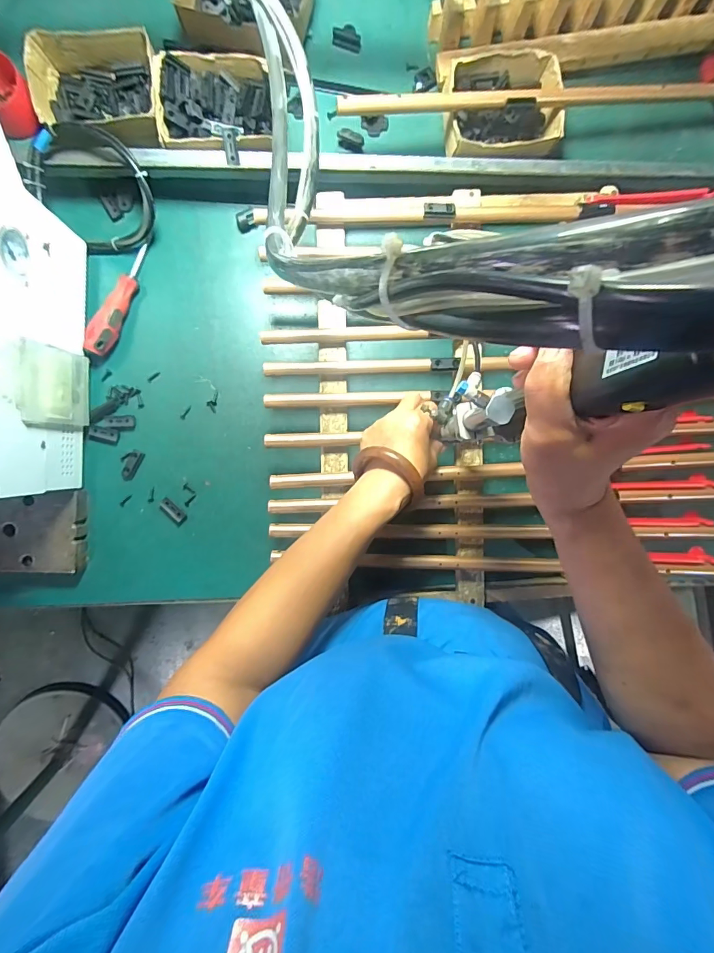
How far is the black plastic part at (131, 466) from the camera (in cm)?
53.4
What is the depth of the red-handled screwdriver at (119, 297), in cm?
51.1
